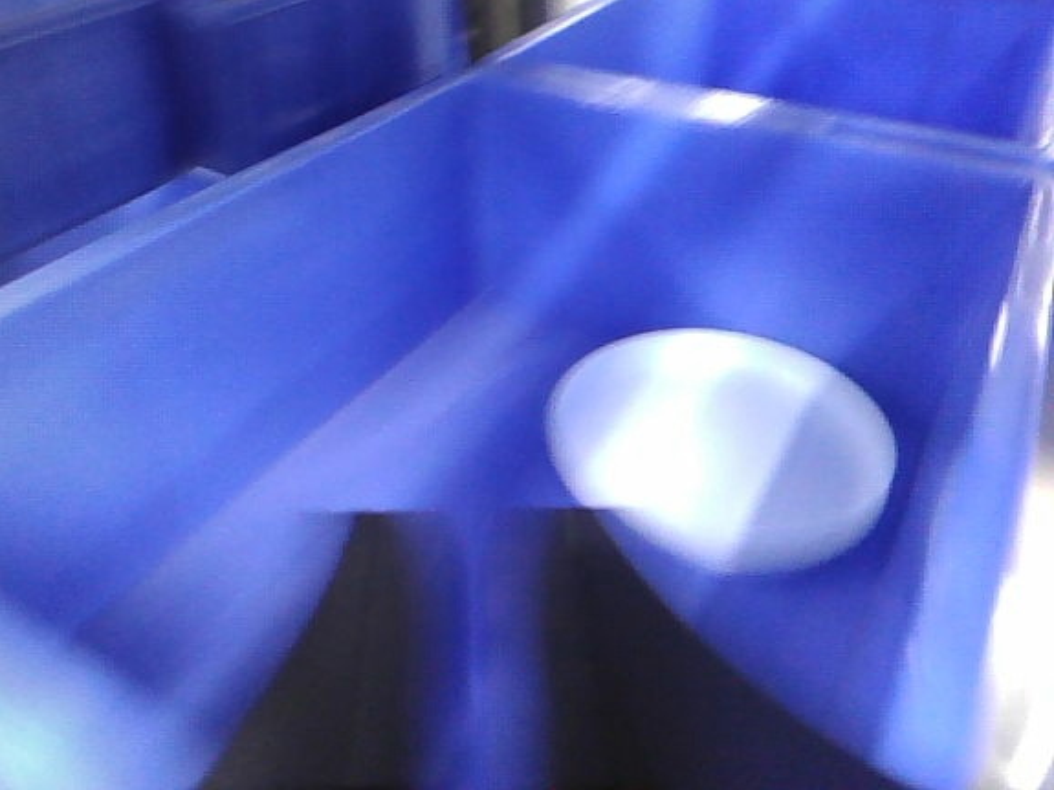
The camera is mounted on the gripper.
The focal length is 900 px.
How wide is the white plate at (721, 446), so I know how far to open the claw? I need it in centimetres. 17 cm
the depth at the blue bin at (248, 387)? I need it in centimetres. 47 cm
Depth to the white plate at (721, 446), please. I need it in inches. 20 in
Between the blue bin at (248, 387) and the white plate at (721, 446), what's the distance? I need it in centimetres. 26 cm
